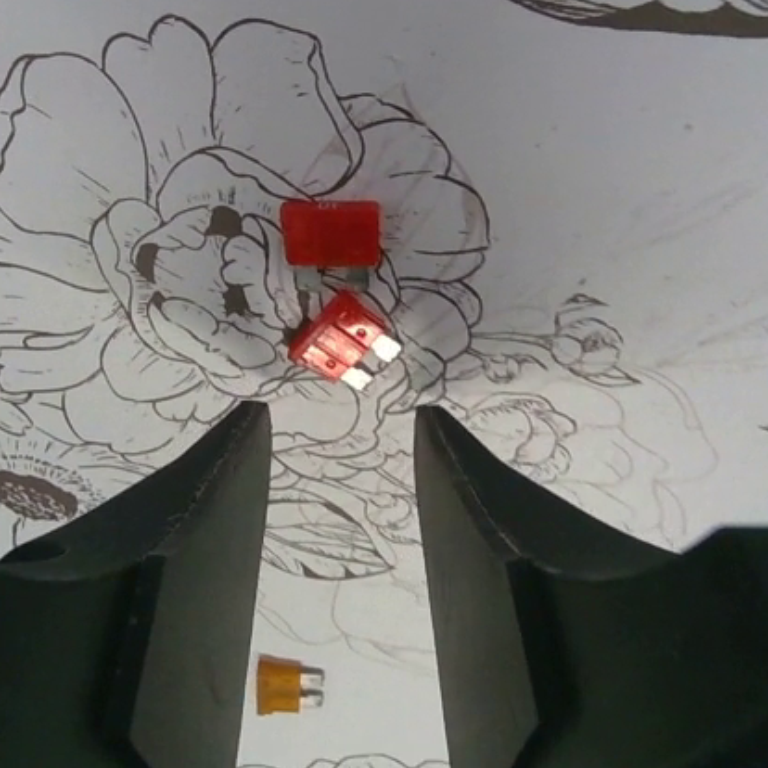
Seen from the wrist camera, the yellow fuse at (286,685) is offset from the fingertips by one centimetre left.
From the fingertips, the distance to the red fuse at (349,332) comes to two centimetres.
